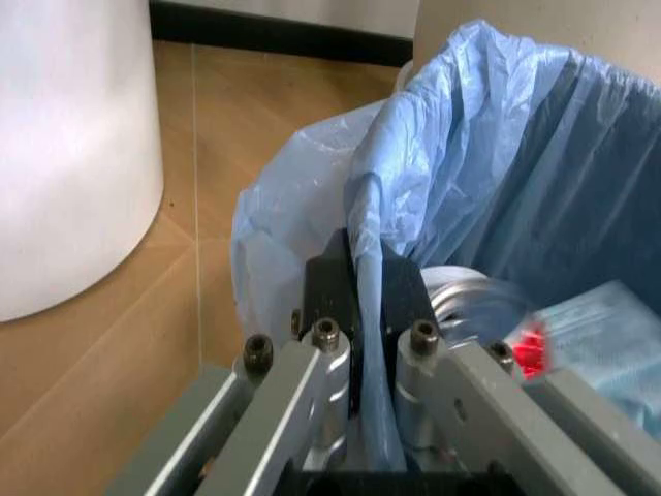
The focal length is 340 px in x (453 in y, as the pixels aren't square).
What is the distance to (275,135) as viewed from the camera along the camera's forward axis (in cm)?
65.9

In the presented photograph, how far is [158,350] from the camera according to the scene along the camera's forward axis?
40.1 centimetres

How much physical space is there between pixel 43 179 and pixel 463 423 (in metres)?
0.390

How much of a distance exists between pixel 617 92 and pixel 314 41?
767 mm

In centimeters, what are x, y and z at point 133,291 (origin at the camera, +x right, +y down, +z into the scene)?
(-25.4, 4.2, 43.0)

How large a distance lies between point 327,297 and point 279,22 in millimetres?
803

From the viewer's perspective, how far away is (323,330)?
88 mm

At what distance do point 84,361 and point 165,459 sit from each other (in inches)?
15.93

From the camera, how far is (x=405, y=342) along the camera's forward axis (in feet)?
0.281

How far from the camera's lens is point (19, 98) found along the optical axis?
26.6cm

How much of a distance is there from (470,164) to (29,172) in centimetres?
36.9

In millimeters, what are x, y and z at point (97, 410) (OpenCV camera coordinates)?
(-250, 131, 354)

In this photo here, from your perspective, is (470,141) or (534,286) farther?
(534,286)

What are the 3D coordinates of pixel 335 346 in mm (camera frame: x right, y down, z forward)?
(2, 19, 87)

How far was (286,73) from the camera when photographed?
2.564 feet

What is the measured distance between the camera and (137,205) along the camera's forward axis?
0.434m

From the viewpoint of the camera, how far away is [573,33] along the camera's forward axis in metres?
0.387

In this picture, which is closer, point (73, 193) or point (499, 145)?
point (499, 145)

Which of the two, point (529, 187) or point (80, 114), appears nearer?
point (529, 187)

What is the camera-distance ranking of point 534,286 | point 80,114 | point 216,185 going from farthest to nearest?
point 216,185 > point 80,114 > point 534,286

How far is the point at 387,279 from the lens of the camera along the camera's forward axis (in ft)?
0.339

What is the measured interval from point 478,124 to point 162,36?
2.562 ft

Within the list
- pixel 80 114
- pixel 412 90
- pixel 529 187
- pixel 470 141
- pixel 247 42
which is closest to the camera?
pixel 412 90
